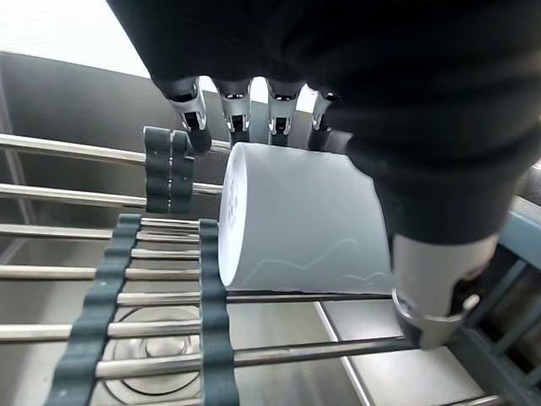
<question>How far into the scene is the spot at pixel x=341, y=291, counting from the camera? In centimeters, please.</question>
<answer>13.9 centimeters</answer>
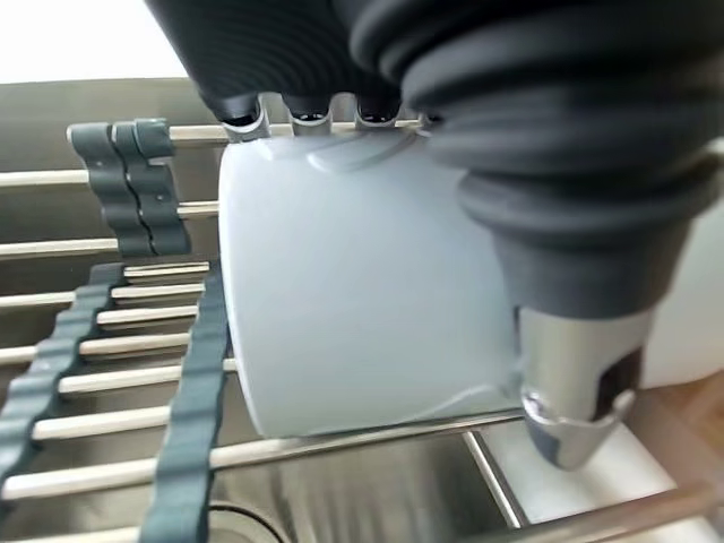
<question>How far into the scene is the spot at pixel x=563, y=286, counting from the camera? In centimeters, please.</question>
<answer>6.2 centimeters</answer>
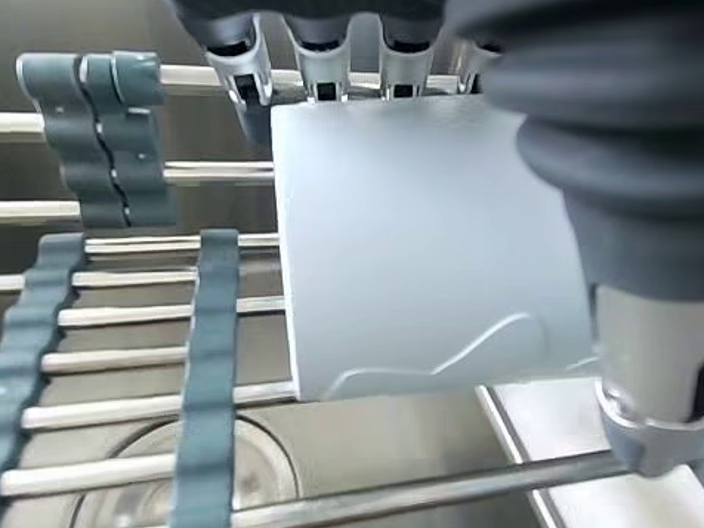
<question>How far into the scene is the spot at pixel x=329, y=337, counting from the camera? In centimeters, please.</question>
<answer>9.1 centimeters</answer>
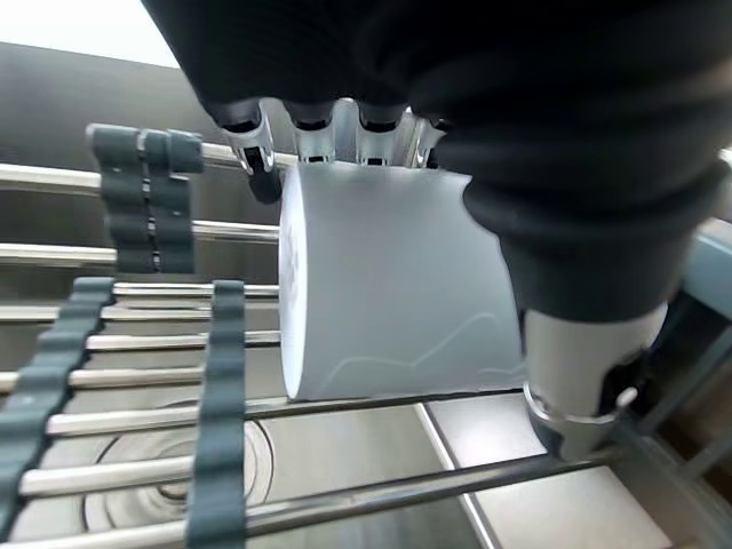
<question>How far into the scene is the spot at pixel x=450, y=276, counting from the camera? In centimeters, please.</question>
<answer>10.0 centimeters</answer>
